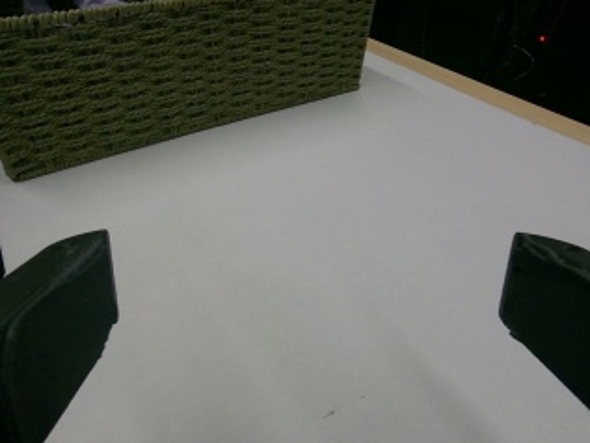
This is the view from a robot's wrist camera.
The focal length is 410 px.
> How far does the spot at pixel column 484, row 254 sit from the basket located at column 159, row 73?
29.3 cm
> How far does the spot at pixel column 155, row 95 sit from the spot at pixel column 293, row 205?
15.9 cm
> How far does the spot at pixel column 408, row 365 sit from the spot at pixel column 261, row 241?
12.3 cm
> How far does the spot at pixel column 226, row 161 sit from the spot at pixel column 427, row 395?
24.5 cm
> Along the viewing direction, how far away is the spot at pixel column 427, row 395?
20.3 cm
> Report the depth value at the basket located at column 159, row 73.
33.9 cm
